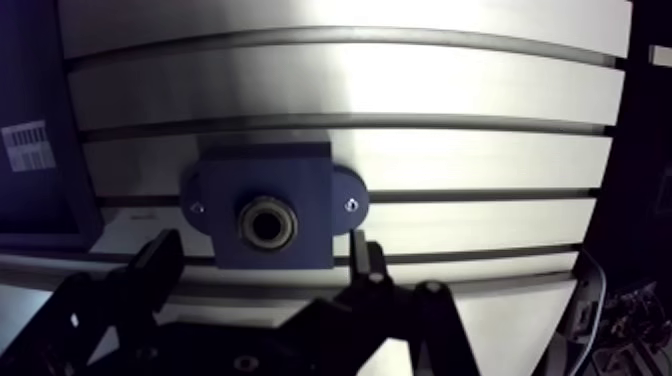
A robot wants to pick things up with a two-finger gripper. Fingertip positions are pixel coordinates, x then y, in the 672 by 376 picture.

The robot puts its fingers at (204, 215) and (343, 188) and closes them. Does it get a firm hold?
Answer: Yes

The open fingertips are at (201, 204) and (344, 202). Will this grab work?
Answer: Yes

